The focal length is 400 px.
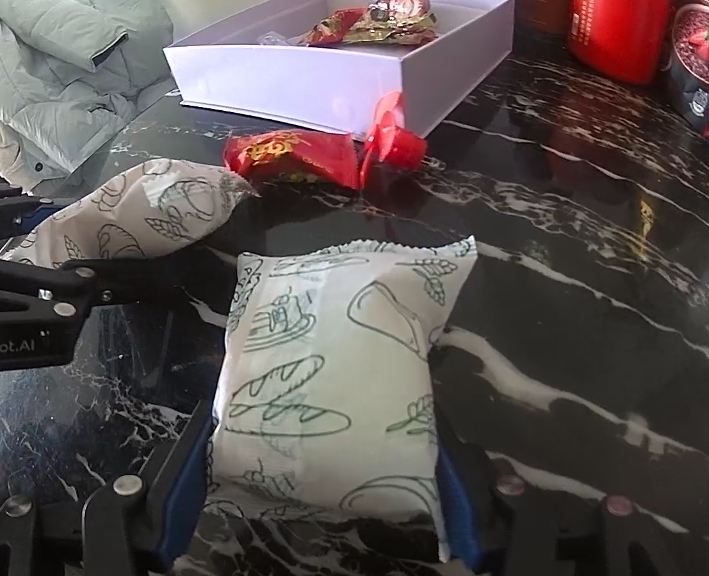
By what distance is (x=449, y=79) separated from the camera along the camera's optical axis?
22.4 centimetres

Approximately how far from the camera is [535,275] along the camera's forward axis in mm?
161

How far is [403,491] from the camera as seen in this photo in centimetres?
8.3

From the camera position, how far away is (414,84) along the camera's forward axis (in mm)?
191

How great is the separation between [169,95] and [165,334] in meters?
0.30

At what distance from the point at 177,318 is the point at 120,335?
32 millimetres

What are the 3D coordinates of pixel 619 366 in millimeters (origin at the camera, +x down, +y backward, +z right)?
(30, -131, 109)

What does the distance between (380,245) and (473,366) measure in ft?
0.19

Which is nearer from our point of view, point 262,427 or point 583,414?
point 262,427

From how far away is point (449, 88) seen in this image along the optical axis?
0.23m

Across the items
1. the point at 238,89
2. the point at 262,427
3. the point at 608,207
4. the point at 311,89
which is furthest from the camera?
the point at 238,89

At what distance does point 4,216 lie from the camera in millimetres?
127

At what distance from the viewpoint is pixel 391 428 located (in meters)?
0.09

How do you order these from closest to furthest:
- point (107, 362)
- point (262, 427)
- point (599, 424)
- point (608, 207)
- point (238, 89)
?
point (262, 427) → point (599, 424) → point (107, 362) → point (608, 207) → point (238, 89)

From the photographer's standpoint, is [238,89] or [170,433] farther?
[238,89]

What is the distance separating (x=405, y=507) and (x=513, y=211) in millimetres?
153

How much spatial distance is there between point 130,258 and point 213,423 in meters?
0.09

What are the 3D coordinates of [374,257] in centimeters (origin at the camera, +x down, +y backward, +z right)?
(-0.9, -11.5, 0.6)

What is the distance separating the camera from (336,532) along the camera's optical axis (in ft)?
0.36

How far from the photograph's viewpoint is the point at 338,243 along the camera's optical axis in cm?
18.2

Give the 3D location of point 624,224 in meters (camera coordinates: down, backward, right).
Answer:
(-0.035, -0.174, 0.146)

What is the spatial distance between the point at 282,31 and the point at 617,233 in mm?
368

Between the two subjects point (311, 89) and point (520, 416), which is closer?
point (520, 416)
